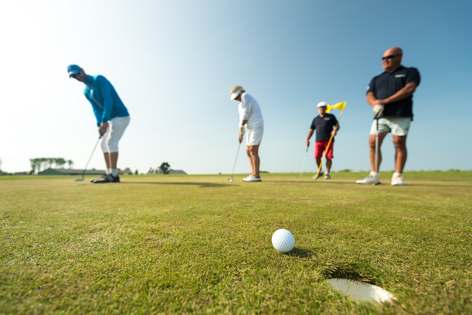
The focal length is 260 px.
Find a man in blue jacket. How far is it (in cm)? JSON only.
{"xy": [104, 117], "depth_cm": 362.1}
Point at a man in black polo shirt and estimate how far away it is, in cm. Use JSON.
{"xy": [391, 111], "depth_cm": 317.6}
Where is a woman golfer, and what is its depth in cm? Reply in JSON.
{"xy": [252, 128], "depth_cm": 388.3}
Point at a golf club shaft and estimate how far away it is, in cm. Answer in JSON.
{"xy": [376, 148], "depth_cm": 328.1}
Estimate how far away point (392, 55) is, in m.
3.220
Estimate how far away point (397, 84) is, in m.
3.189
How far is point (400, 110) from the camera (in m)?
3.124
